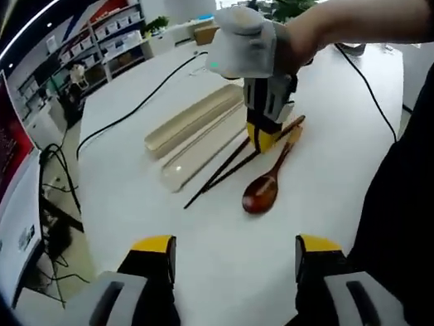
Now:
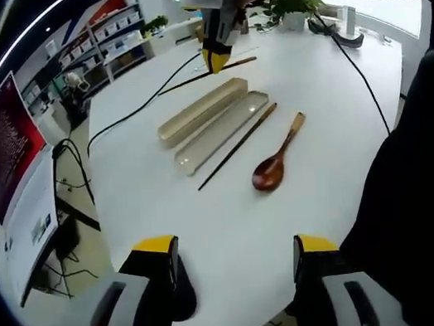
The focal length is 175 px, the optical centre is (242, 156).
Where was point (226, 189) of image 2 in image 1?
[213, 209]
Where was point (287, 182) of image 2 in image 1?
[282, 201]
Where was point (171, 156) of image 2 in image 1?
[157, 168]
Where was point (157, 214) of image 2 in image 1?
[141, 231]
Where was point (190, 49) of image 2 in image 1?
[188, 51]
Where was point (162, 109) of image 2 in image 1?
[153, 115]
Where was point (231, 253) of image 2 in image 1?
[217, 279]
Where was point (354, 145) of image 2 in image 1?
[355, 162]
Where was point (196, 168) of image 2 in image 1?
[183, 184]
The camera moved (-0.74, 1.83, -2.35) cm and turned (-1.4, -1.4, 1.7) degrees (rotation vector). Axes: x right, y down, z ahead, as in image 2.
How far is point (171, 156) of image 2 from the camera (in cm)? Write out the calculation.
In image 1: (157, 168)
Lens distortion: too large to triangulate
Estimated depth ≈ 30.7 cm
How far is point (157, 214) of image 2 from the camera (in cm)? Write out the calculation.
In image 1: (141, 231)
Lens distortion: too large to triangulate
Estimated depth ≈ 23.7 cm
